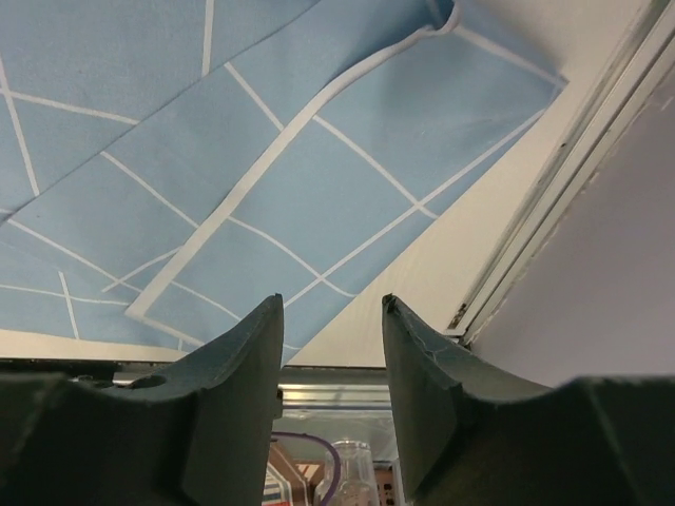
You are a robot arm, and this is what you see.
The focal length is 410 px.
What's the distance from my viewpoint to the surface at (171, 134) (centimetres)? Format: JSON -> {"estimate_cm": 19.8}
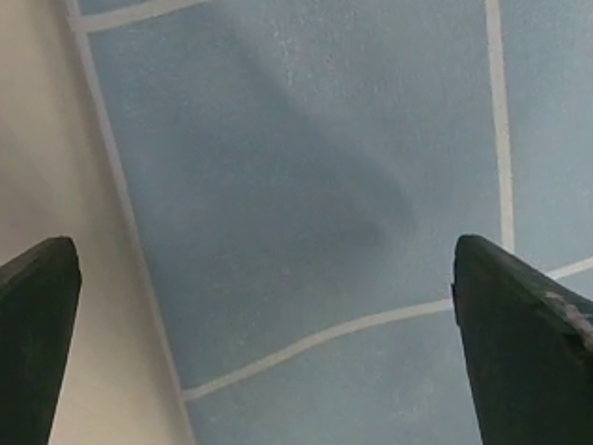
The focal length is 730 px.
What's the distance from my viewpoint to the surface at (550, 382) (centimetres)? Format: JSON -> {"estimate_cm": 10.0}
